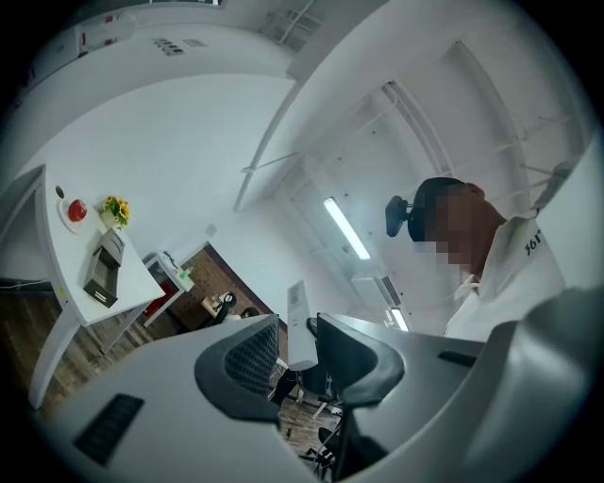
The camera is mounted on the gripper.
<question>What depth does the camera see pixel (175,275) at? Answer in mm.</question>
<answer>1322 millimeters</answer>
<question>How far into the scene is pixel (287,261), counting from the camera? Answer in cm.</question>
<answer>310.9 centimeters</answer>
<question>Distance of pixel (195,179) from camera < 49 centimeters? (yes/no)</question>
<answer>No</answer>
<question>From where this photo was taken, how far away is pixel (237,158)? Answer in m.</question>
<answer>1.183 meters</answer>
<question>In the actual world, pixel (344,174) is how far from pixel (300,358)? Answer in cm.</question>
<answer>252.8 centimeters</answer>
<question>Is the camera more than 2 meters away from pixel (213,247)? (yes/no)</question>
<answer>Yes</answer>
